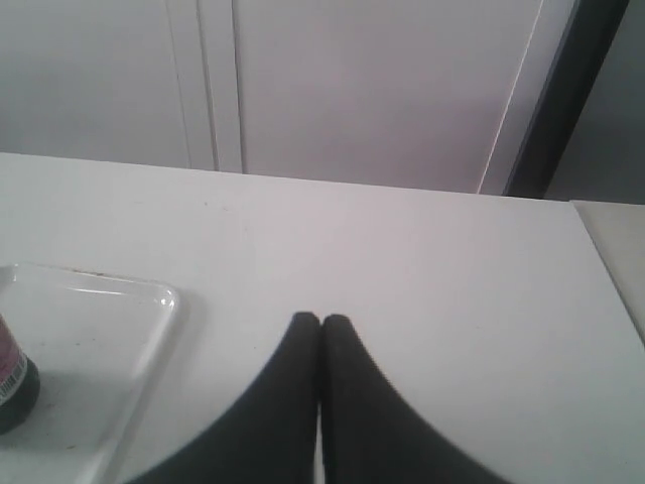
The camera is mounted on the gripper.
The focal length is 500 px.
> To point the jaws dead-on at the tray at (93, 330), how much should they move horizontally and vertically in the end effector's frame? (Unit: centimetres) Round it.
left: 20 cm, then down: 17 cm
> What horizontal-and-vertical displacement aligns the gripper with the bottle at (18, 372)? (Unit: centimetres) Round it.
left: 21 cm, then down: 16 cm
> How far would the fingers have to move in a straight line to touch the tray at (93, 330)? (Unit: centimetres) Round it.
39 cm
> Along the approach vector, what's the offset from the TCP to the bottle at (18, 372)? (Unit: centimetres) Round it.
20 cm
